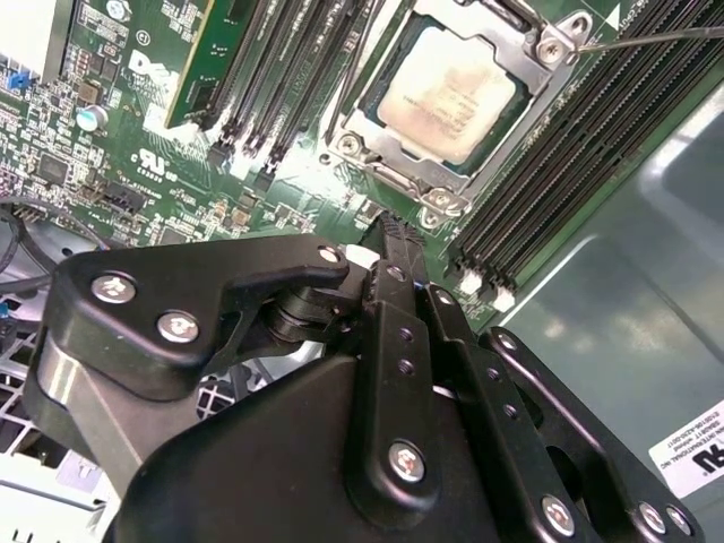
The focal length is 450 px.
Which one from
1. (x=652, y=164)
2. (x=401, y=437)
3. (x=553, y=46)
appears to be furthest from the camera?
(x=652, y=164)

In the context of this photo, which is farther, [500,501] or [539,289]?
[539,289]

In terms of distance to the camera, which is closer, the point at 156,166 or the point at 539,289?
the point at 156,166

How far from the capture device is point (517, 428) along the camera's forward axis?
0.265 ft

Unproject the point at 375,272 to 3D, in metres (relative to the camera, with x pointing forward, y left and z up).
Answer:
(0.124, -0.004, -0.001)

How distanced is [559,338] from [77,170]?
0.226 m

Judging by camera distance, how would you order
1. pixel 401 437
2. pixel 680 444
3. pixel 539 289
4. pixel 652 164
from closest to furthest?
pixel 401 437 → pixel 680 444 → pixel 652 164 → pixel 539 289

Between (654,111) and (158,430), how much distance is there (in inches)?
8.14

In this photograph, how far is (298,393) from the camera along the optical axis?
73mm

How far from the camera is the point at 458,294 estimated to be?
23.3 centimetres

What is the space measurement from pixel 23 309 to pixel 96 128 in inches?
4.74

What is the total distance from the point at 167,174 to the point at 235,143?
0.041 meters

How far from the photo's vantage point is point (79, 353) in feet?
0.216

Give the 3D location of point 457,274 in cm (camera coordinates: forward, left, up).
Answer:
(20.6, -4.5, -0.2)

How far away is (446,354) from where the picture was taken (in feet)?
0.340

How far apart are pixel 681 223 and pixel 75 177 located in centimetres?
25.2

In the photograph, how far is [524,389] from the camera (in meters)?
0.108

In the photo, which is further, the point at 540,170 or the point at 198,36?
the point at 540,170

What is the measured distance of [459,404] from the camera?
0.297 feet

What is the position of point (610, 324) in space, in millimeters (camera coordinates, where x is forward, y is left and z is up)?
(175, -98, -21)

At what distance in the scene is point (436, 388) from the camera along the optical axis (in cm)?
9.5

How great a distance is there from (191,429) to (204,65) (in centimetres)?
13.0

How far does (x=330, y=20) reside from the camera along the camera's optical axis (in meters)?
0.164
